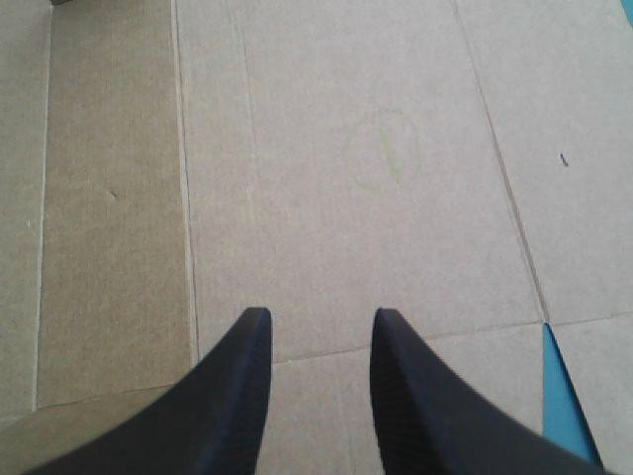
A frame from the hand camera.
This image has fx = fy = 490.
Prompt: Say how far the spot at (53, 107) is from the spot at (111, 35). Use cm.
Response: The distance is about 6.4 cm.

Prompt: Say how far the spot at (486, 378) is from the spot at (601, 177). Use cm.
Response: The distance is about 13.2 cm.

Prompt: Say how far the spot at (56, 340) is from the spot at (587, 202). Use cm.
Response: The distance is about 30.4 cm.

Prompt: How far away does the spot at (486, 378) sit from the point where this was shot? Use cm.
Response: 24.7 cm.

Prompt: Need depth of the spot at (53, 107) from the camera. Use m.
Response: 0.328 m, roughly.

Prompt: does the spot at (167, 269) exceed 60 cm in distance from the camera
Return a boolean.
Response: false

